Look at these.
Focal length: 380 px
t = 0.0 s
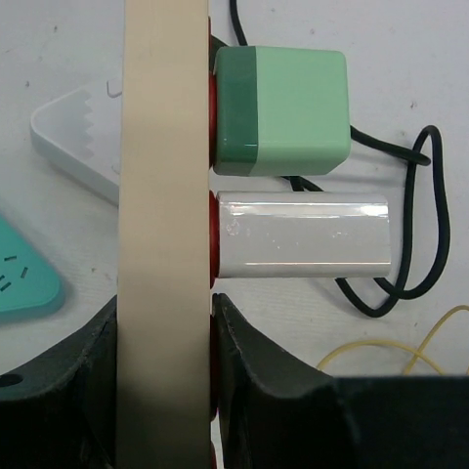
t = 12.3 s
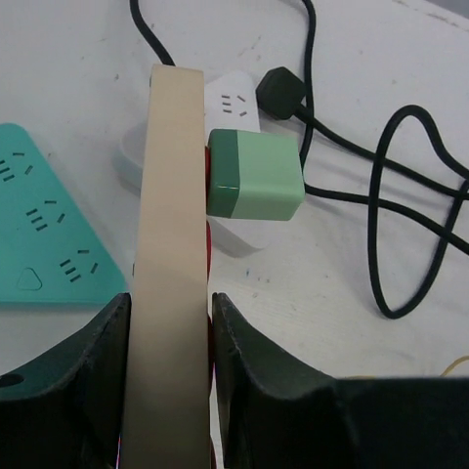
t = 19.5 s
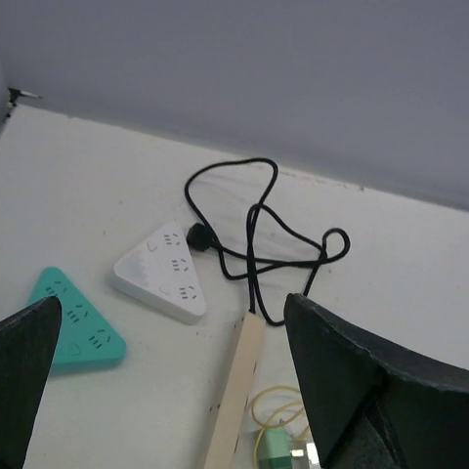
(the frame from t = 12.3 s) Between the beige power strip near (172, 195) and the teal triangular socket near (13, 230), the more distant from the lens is the teal triangular socket.
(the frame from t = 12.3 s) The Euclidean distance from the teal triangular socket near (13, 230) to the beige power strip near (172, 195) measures 14.1 cm.
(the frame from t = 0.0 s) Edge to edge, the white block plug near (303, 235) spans 2.8 cm.
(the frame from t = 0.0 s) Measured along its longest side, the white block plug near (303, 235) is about 5.5 cm.
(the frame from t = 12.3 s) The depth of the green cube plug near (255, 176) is 17.8 cm.
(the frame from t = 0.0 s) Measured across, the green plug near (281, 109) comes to 4.6 cm.
